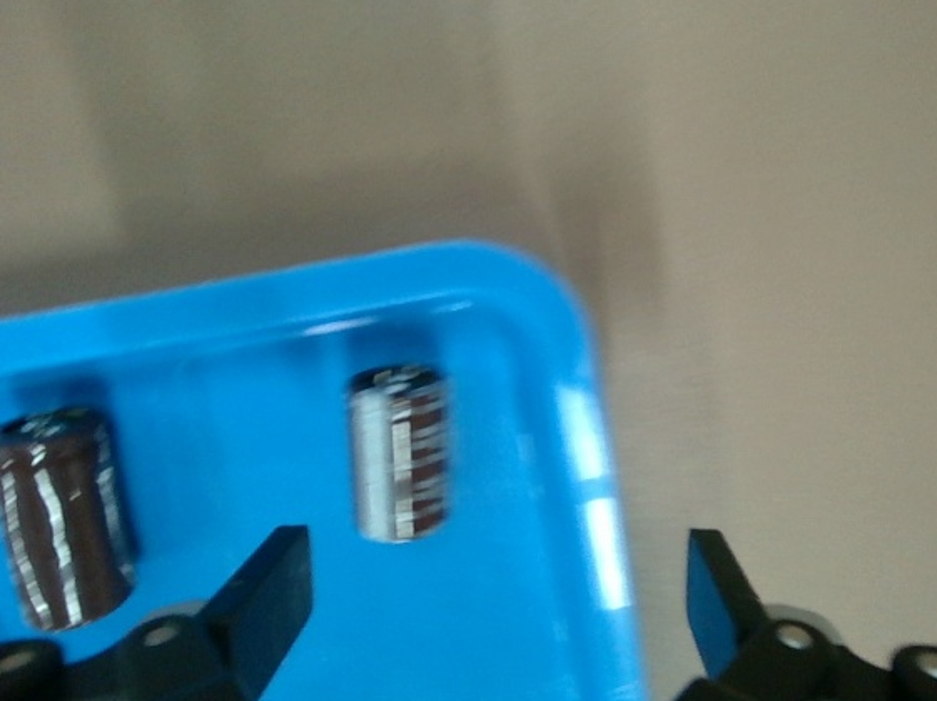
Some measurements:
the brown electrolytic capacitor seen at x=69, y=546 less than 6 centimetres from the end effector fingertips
No.
